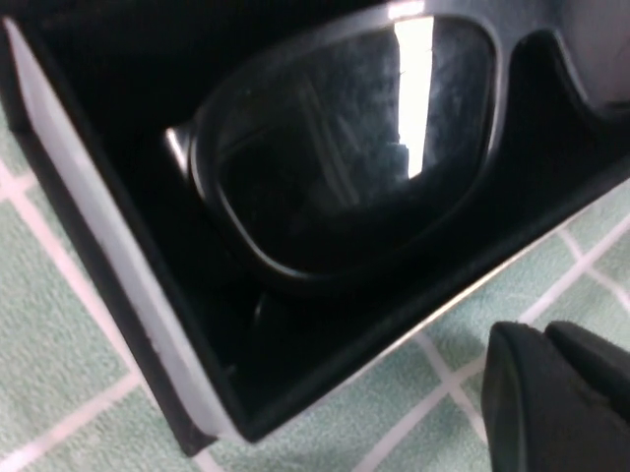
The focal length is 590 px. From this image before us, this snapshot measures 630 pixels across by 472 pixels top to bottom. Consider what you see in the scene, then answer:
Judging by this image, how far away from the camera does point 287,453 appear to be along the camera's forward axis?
0.11 meters

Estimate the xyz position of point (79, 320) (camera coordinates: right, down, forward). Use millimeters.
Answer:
(-41, 13, 106)

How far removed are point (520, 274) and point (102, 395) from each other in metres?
0.09

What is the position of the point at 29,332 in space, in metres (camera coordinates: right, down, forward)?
(-0.049, 0.015, 0.104)

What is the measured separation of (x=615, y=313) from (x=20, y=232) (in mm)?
129

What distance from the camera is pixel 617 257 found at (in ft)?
0.47

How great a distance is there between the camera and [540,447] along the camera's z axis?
67 millimetres

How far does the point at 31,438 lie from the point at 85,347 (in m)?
0.02

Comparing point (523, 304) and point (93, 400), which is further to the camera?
point (523, 304)

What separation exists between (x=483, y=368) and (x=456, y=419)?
1.3cm

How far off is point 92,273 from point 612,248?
0.389ft

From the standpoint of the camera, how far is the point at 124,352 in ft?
0.35

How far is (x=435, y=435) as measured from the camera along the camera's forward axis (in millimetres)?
118

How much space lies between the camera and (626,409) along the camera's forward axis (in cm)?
7.9

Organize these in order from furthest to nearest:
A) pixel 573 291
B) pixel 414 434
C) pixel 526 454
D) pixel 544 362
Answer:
pixel 573 291 > pixel 414 434 > pixel 544 362 > pixel 526 454

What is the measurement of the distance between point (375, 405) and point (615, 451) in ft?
0.18

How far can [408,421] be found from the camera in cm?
11.8

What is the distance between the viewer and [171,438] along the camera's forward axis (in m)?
0.10

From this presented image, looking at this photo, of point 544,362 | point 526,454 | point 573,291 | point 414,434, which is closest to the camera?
point 526,454

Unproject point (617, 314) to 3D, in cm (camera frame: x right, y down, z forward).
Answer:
(7.1, 1.6, 14.0)

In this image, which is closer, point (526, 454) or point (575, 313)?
point (526, 454)

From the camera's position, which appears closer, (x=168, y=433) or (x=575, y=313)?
(x=168, y=433)

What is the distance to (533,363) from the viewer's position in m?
0.09
